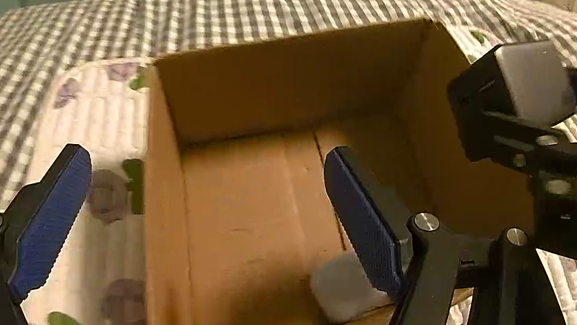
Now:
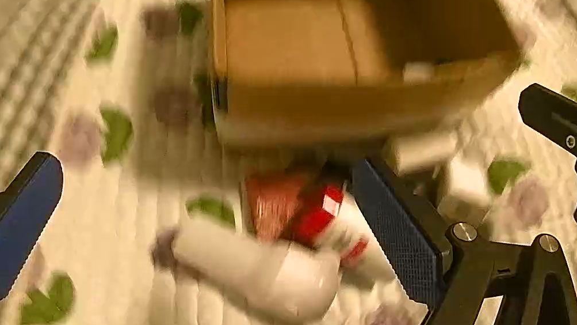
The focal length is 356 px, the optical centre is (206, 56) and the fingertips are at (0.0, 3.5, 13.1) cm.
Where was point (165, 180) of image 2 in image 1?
out of view
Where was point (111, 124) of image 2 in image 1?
out of view
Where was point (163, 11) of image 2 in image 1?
[108, 177]
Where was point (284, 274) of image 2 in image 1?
out of view
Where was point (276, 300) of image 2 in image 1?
out of view
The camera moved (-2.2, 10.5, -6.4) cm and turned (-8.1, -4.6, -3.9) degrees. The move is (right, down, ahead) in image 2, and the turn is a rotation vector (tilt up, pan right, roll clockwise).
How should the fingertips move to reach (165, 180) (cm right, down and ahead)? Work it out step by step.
In image 1: out of view, so can't triangulate
Depth ≈ 24.8 cm
Right of the camera ≈ -3.0 cm
Down from the camera ≈ 9.1 cm
From the fingertips = (right, down, depth) - fingertips = (-3.0, 9.1, 24.8) - (0.0, 3.5, 13.1) = (-3.0, 5.6, 11.7) cm
Is that point where the fingertips would close? no
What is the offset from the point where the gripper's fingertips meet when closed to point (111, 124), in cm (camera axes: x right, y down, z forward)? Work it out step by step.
In image 1: out of view, so can't triangulate
Depth ≈ 26.8 cm
Right of the camera ≈ -7.5 cm
Down from the camera ≈ 5.4 cm
From the fingertips = (right, down, depth) - fingertips = (-7.5, 5.4, 26.8) - (0.0, 3.5, 13.1) = (-7.5, 1.9, 13.7) cm
Is that point where the fingertips would close? no
